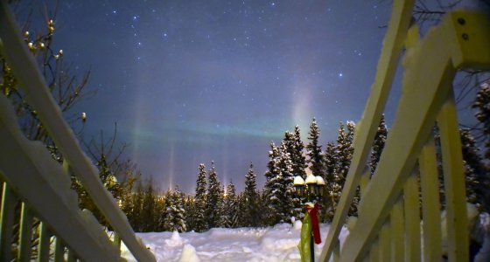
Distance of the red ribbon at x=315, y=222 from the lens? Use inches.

182.8

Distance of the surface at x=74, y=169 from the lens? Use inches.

133.2

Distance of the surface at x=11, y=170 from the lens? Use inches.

128.1

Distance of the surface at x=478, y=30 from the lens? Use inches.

123.3

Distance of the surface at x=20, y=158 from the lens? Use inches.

128.0

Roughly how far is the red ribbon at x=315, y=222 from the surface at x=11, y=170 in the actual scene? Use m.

2.872

